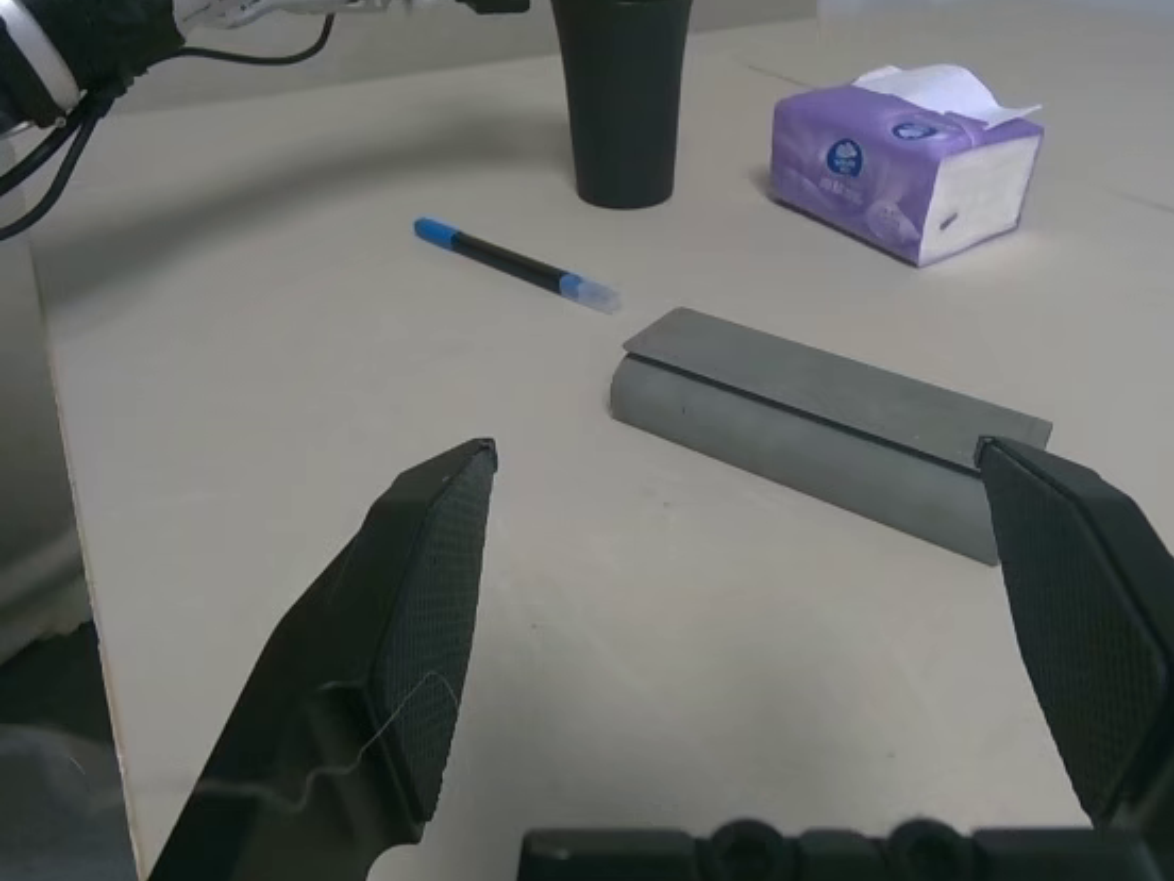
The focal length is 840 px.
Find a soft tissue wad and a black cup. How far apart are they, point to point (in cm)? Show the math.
Soft tissue wad: at (919, 181), depth ≈ 43.5 cm
Black cup: at (622, 32), depth ≈ 44.7 cm
Difference across the image ≈ 17.6 cm
Depth difference = 44.7 − 43.5 = 1.2 cm
Distance = √(difference across the image² + depth difference²) = √(17.6² + 1.2²) = 17.6 cm
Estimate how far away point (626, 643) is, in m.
0.256
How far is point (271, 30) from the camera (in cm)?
92.4
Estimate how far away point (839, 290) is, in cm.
43.9
